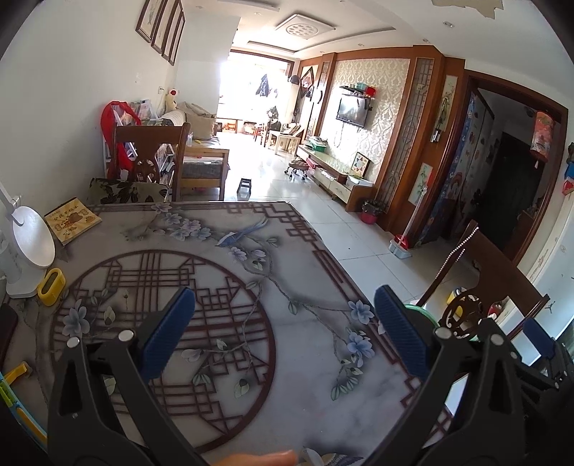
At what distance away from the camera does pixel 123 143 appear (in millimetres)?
832

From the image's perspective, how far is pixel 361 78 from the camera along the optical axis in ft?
9.24

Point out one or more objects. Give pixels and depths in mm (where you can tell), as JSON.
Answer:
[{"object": "patterned table", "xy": [222, 258], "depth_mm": 493}, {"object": "counter", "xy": [294, 376], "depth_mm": 287}, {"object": "book", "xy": [72, 219]}, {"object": "white lamp", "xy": [31, 244]}, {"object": "small yellow case", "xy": [51, 286]}]

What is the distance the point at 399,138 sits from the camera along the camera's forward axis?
2.29m

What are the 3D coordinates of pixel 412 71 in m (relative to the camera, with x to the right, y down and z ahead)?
(1.558, -1.895, 1.885)

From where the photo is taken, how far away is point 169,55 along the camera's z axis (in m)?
1.78

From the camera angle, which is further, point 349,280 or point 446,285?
point 446,285

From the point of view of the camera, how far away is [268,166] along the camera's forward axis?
3776mm

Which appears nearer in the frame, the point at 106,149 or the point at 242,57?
the point at 106,149

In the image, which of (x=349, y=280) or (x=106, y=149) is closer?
(x=349, y=280)

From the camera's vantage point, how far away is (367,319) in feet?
1.36

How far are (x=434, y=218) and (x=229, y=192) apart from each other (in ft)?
8.25

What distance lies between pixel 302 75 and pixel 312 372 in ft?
18.82

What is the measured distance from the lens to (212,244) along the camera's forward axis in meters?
0.53

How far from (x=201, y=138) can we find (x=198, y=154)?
4.493ft

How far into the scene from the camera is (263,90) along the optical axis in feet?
15.51

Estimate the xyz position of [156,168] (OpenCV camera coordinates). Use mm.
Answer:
(-616, -270, 905)

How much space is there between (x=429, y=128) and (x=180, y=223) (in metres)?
2.54
